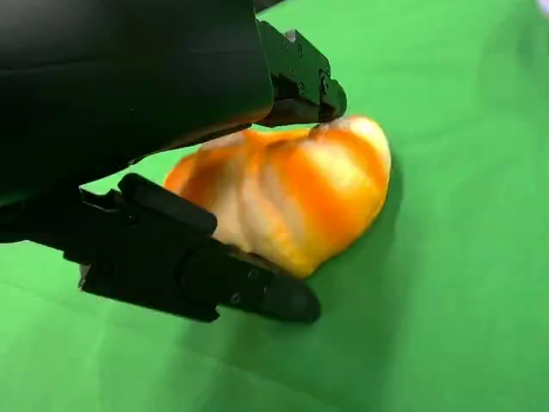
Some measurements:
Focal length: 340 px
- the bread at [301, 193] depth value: 13.1 centimeters
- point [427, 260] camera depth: 13.5 centimeters
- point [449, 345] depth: 11.5 centimeters
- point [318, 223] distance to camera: 13.4 centimeters
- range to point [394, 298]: 13.3 centimeters
